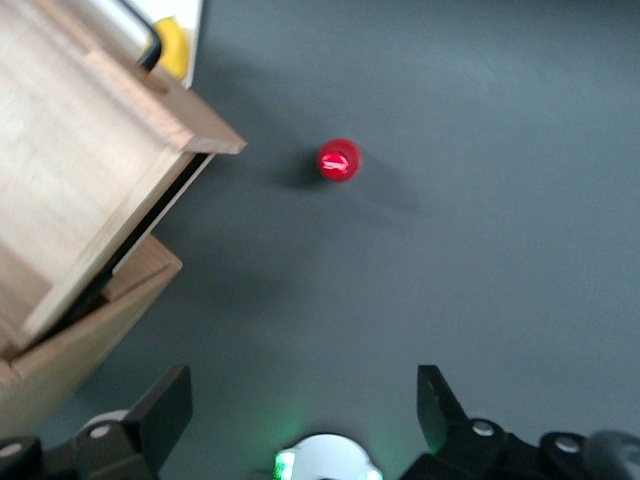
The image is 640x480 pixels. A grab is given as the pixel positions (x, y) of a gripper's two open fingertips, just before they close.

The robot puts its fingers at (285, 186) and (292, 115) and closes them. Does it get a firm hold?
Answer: No

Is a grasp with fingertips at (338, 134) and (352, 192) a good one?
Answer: Yes

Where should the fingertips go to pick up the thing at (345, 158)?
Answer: [[312, 150], [363, 179]]

